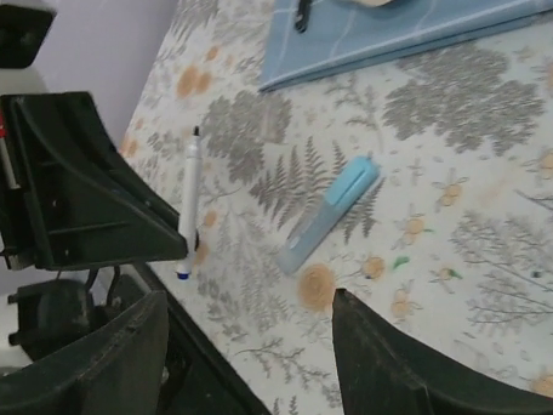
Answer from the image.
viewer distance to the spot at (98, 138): 11.2 inches
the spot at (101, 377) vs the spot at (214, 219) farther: the spot at (214, 219)
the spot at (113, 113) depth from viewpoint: 29.5 inches
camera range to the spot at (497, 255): 11.9 inches
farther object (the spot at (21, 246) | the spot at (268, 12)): the spot at (268, 12)
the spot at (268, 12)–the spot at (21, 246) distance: 15.4 inches
